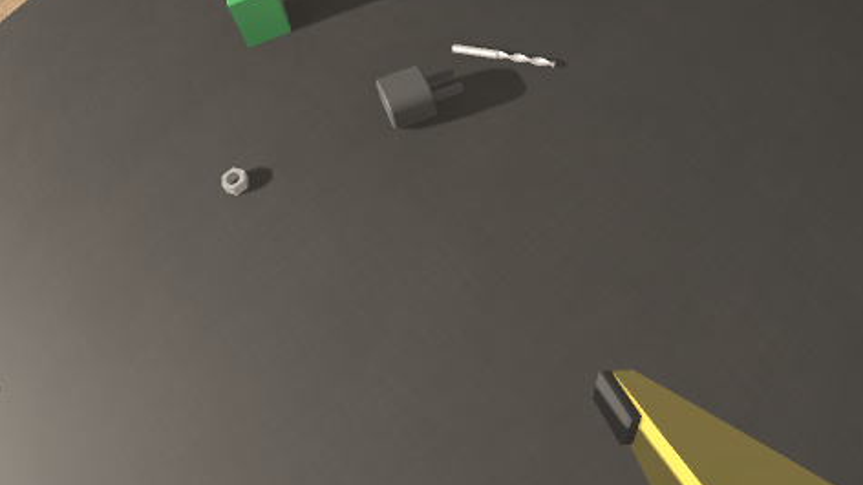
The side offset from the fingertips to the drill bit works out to 10.0 centimetres right.
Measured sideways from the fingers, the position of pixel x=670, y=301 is 15.8 centimetres right.
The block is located 31.5 centimetres from the end effector's fingertips.
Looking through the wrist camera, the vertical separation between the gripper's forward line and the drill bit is 4.4 centimetres up.
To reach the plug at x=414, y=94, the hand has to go right.
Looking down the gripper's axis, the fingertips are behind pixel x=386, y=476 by 10.9 centimetres.
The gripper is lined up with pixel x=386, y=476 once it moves 2.8 centimetres right and 12.0 centimetres down.
